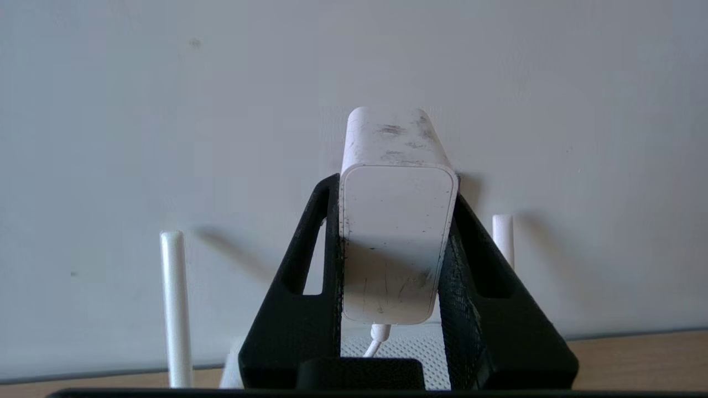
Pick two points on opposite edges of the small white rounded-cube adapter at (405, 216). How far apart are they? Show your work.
True size ≈ 3.0 cm
Opposite edges: (339, 215), (452, 218)
Size in pixels = √((452 − 339)² + (218 − 215)²) = 113 px
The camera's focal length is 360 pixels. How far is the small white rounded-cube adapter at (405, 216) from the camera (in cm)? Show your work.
Depth = focal length × true size ÷ size in pixels = 360 × 3.0 ÷ 113 = 9.6 cm
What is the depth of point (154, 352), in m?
0.331
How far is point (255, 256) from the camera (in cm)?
28.6
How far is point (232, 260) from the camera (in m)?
0.285
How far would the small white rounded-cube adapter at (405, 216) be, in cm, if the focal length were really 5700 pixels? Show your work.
Depth = focal length × true size ÷ size in pixels = 5700 × 3.0 ÷ 113 = 151.3 cm
